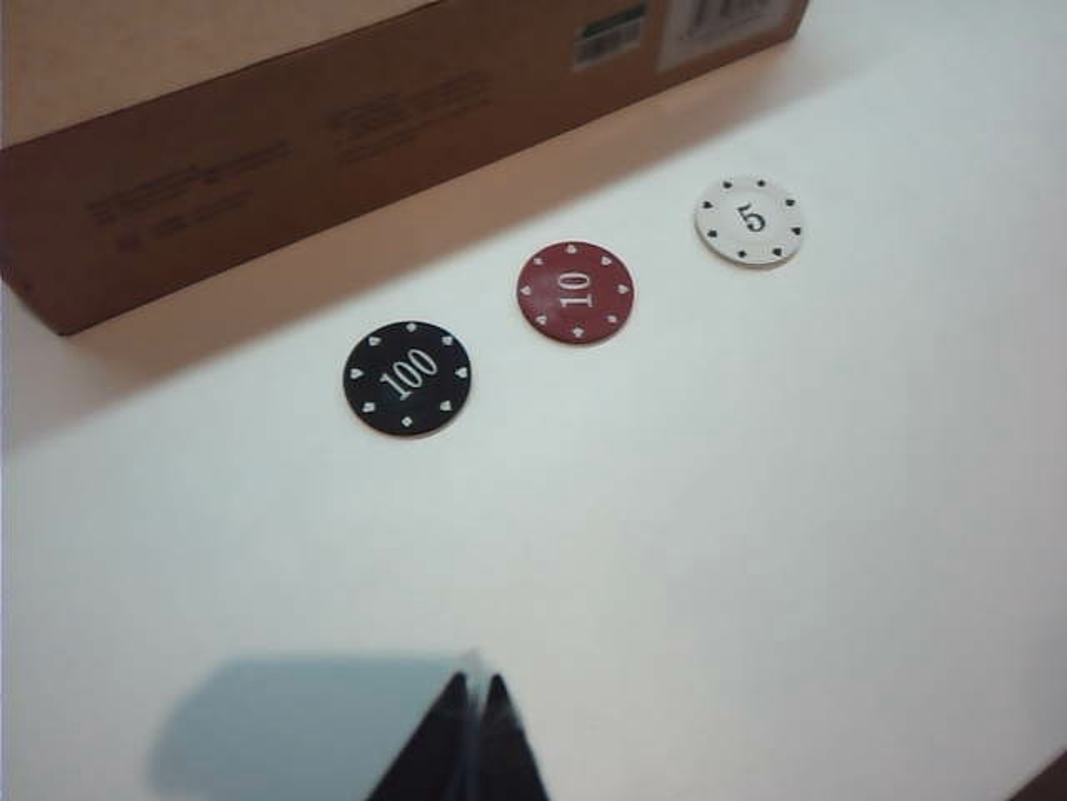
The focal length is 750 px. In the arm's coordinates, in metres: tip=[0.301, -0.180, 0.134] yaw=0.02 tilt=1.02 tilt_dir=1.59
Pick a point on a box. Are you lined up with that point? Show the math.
Box: pixel (335, 136)
Going straight down, the gripper lands at: (504, 767)
Offset right in the picture ≈ -0.056 m
Offset up in the picture ≈ 0.165 m
Picture right, in the arm's axes = (cos(yaw), sin(yaw)) = (cos(0.02), sin(0.02)) = (1.000, 0.020)
Picture up, in the arm's axes = (-sin(yaw), cos(yaw)) = (-0.020, 1.000)
Move = offset right * picture right + offset up * picture up = -0.056 * (1.000, 0.020) + 0.165 * (-0.020, 1.000) = (-0.059, 0.164) m
Goal = tip + move = (0.301, -0.180) + (-0.059, 0.164) = (0.242, -0.016) m
Distance to move = sqrt((-0.059)^2 + 0.164^2) = 0.174 m
Lined up (within 0.02 m)? 0.174 >= 0.02, so no
